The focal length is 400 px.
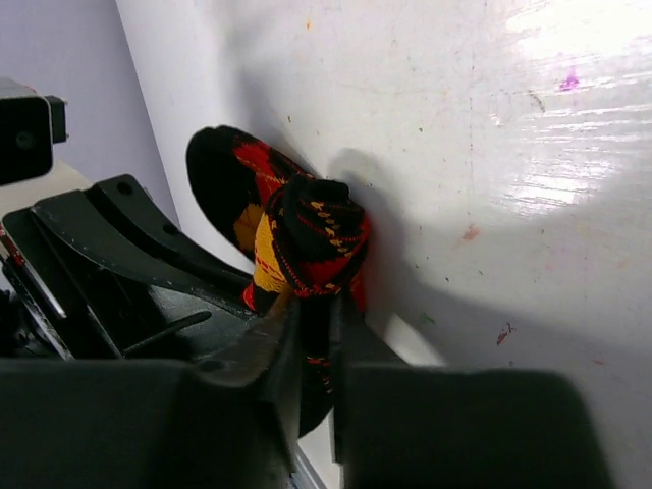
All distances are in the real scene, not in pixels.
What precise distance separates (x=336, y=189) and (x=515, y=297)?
0.068 m

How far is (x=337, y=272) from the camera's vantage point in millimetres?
128

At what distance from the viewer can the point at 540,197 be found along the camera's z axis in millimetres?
82

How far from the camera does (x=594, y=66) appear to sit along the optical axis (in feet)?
0.216

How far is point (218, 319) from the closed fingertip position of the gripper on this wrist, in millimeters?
55

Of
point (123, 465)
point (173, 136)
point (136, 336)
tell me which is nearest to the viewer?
point (123, 465)

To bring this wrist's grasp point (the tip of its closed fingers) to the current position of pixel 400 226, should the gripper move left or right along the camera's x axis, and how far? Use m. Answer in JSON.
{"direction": "right", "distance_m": 0.026}

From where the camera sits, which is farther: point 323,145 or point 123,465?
point 323,145

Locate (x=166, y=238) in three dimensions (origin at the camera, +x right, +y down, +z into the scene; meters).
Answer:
(-0.081, -0.002, 0.192)

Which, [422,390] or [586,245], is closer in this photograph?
[422,390]

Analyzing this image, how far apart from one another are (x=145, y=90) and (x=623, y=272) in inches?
24.07

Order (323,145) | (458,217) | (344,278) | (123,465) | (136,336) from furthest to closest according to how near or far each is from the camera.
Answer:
(136,336) → (323,145) → (344,278) → (458,217) → (123,465)

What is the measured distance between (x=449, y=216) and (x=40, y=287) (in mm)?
177

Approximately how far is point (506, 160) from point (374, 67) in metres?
0.050

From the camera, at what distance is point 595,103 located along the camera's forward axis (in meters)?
0.067

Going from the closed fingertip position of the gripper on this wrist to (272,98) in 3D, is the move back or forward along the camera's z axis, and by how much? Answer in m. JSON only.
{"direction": "forward", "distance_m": 0.033}

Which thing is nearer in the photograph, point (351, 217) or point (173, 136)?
point (351, 217)

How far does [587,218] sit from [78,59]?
2.255 ft

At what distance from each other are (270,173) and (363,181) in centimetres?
5.3

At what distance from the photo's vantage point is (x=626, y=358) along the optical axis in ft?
0.250

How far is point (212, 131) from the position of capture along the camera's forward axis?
0.620 ft

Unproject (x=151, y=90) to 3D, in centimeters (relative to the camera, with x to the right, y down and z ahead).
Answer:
(-23.0, -19.2, 50.0)

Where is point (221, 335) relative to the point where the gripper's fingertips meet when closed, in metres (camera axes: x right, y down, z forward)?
(-0.045, 0.023, 0.029)

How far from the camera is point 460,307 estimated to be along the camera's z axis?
0.113 m

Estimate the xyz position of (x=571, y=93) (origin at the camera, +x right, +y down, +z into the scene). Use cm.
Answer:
(4.2, -2.7, 7.0)

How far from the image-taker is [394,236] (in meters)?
0.131

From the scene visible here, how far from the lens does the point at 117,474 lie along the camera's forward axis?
2.9 centimetres
